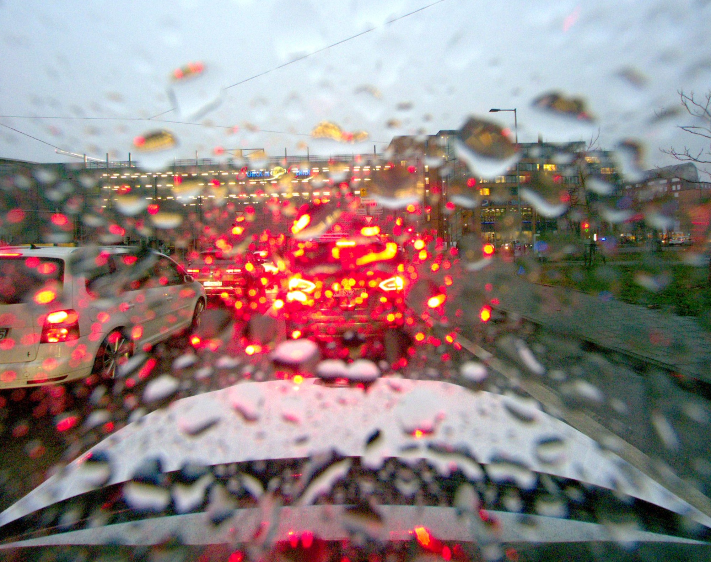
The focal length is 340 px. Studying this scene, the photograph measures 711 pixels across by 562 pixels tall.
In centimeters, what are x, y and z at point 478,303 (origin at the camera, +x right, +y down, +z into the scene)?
(315, 54, 924)

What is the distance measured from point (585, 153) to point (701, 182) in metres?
6.44

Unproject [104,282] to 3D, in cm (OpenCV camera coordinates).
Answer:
(-281, 1, 371)

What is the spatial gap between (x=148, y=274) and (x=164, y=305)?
20.5 inches

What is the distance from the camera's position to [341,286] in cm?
488

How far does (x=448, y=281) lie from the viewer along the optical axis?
13.7m

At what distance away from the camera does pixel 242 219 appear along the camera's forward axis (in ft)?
82.9

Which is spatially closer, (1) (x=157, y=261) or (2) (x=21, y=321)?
(2) (x=21, y=321)

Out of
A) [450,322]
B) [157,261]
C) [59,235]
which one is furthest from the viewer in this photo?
[450,322]

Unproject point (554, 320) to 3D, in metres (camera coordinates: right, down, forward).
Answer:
(3.74, 0.70, 6.88)

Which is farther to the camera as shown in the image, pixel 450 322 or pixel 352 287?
pixel 450 322

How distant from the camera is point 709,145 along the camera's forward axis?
8806 mm

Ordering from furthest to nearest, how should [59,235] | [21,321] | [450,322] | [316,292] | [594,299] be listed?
[594,299], [450,322], [316,292], [59,235], [21,321]

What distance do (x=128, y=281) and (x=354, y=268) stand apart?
2986 millimetres

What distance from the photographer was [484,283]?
12289mm

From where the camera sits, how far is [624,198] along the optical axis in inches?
582

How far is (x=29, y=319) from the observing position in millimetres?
3252

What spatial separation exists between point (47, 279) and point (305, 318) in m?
2.88

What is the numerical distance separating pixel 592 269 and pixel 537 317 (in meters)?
9.77

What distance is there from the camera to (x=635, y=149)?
45.8ft

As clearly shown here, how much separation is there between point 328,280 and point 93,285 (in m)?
2.76

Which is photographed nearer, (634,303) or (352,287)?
(352,287)

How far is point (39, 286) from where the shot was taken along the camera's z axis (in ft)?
11.0
